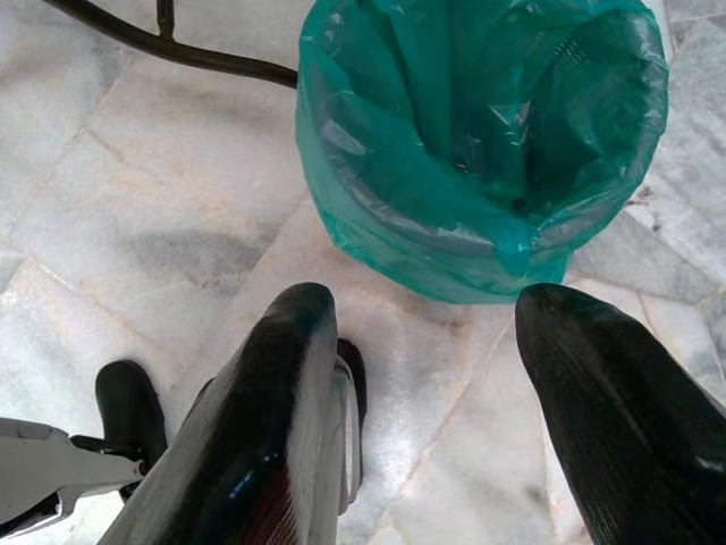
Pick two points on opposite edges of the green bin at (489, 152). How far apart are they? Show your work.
Physical span ≈ 28.1 cm
Endpoints: (300, 152), (653, 152)
Apparent span = 653 - 300 = 353 px
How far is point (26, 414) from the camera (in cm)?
61.0
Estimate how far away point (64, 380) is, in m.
0.614
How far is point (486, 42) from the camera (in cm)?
41.2
